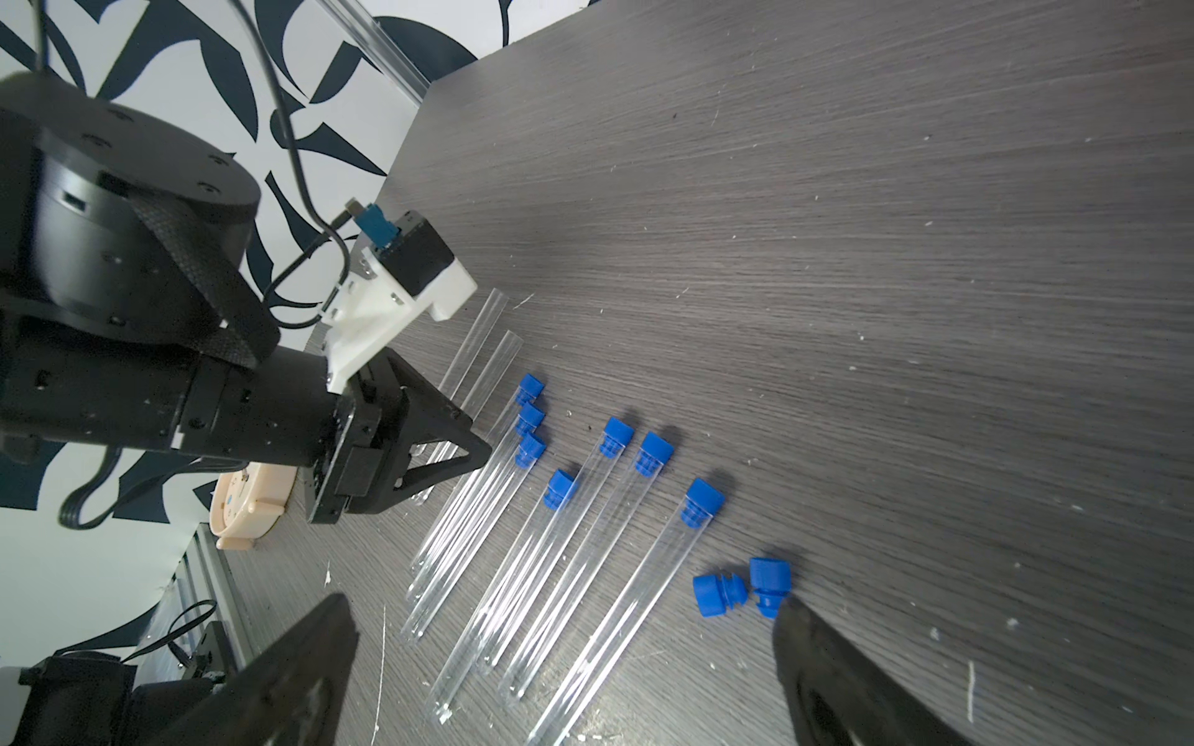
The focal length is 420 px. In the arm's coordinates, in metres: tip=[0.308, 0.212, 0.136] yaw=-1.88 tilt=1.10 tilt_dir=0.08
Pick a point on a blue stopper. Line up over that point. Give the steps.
Blue stopper: at (719, 592)
Where the gripper would land: (747, 620)
Offset right in the image ~ -0.007 m
Offset up in the image ~ 0.011 m
Image right, in the arm's axes = (cos(yaw), sin(yaw)) = (cos(-1.88), sin(-1.88)) = (-0.304, -0.953)
Image up, in the arm's axes = (-sin(yaw), cos(yaw)) = (0.953, -0.304)
Move = offset right * image right + offset up * image up = -0.007 * (-0.304, -0.953) + 0.011 * (0.953, -0.304) = (0.013, 0.003) m
New position = tip + move = (0.308, 0.212) + (0.013, 0.003) = (0.321, 0.215) m
Length of the move = sqrt(0.013**2 + 0.003**2) = 0.013 m
Lined up to begin with (within 0.02 m)? 0.013 < 0.02, so yes
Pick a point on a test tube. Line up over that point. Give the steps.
Test tube: at (566, 597)
Where the gripper would land: (747, 620)
Offset right in the image ~ -0.101 m
Offset up in the image ~ 0.011 m
Image right, in the arm's axes = (cos(yaw), sin(yaw)) = (cos(-1.88), sin(-1.88)) = (-0.304, -0.953)
Image up, in the arm's axes = (-sin(yaw), cos(yaw)) = (0.953, -0.304)
Move = offset right * image right + offset up * image up = -0.101 * (-0.304, -0.953) + 0.011 * (0.953, -0.304) = (0.041, 0.093) m
New position = tip + move = (0.308, 0.212) + (0.041, 0.093) = (0.349, 0.305) m
Length of the move = sqrt(0.041**2 + 0.093**2) = 0.102 m
Lined up to begin with (within 0.02 m)? 0.102 >= 0.02, so no
